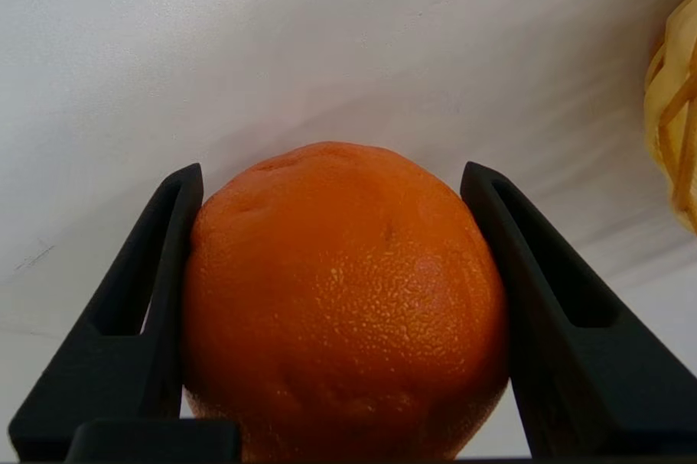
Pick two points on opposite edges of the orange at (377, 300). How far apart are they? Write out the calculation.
Physical size ≈ 5.9 cm
Endpoints: (183, 302), (505, 300)
Size in the image = √((505 - 183)² + (302 - 300)²) = 322 px
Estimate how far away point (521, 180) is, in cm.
16.6
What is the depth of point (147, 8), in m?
0.142
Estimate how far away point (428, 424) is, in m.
0.080
